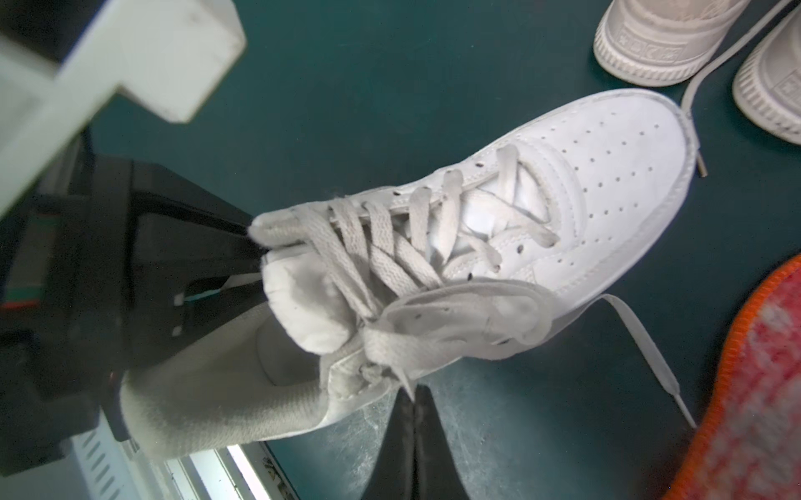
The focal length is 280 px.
A lid slides in horizontally and hides the white sneaker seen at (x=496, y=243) only after hiding the shoe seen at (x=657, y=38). From which side of the image does it enter: left or right?
=> right
If you ran a tape measure from the lens to each object, which of the white sneaker or the shoelace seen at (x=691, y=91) would give the larger reading?
=> the shoelace
Scrolling through this picture from its lower end, which of the white sneaker or the shoelace do you come across first?
=> the white sneaker
Considering only the shoelace and the white sneaker, is the white sneaker in the foreground or the background?
=> the foreground
Exchanging the shoe with the white sneaker, does the white sneaker travel toward the image's left or right side?
=> right
